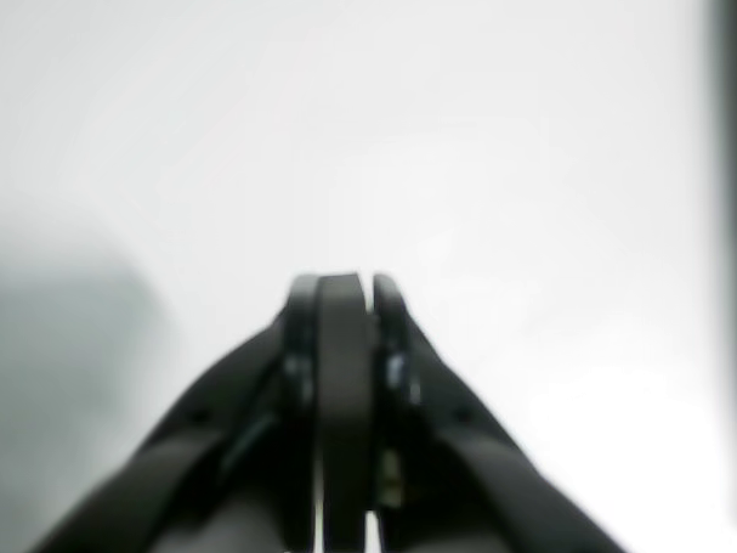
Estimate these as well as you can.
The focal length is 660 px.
Taking depth into account, what's the distance between the point at <372, 55> and the point at <135, 108>? -> 2.4in.
The point at <147, 481> or the point at <372, 55>, farther from camera? -> The point at <372, 55>.
Estimate how far from the lens the point at <583, 33> is. -> 7.1in.
What's the camera depth reading for the point at <135, 108>? -> 6.5in.
Could you estimate how far the point at <344, 35> is from the camera? -> 6.8in.
the depth at the point at <387, 73>? -> 6.8in.
Measure the point at <387, 73> to the point at <344, 35>, straight line. -> 0.6in.
